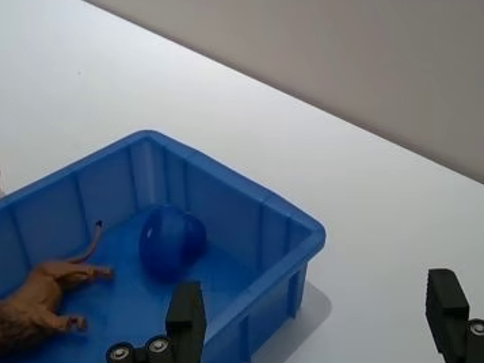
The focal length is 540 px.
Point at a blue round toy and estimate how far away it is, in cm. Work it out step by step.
Location: (174, 235)
Edge pixels: (154, 276), (185, 214)
Apparent span = sqrt((185 - 154)^2 + (276 - 214)^2) = 69 px
Actual span: about 4.8 cm
Distance = focal length * actual span / apparent span = 540 * 4.8 / 69 = 37.6 cm
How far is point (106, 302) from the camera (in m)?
0.363
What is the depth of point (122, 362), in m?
0.142
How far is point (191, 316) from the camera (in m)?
0.158
